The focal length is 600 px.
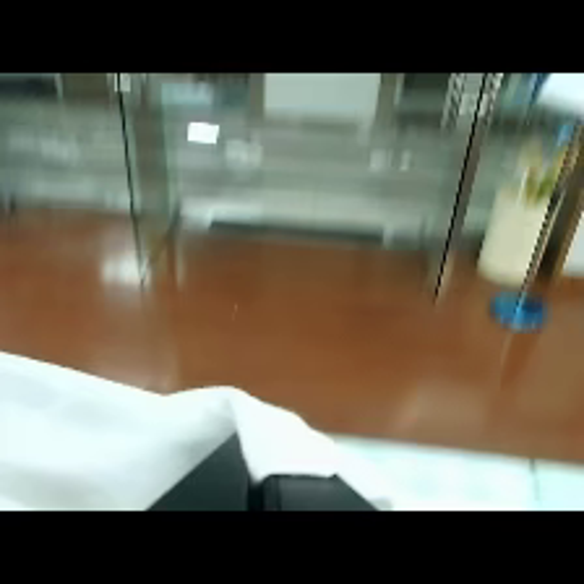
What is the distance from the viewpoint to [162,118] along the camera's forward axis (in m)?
1.507

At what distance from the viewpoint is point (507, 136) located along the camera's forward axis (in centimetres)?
134.8

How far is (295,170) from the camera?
1.525 metres

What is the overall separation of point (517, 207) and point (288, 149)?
55.8 centimetres

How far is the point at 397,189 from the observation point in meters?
1.495

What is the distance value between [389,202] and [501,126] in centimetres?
30.5

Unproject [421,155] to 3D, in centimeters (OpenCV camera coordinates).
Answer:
(40.1, -40.6, 143.3)

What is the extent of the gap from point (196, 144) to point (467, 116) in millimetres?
655

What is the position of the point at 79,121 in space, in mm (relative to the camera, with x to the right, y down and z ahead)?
(-453, -530, 1559)

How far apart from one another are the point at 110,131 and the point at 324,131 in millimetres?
557

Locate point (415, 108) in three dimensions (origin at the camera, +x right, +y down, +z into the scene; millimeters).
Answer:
(371, -495, 1369)

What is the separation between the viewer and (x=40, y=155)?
1634 mm

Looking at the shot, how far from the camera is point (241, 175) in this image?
5.118ft

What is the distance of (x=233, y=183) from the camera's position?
1576 mm

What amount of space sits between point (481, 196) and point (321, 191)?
15.20 inches

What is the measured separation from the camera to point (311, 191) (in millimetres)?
1549

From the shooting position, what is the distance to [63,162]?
163.8 cm

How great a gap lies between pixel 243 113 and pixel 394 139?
37.1 centimetres
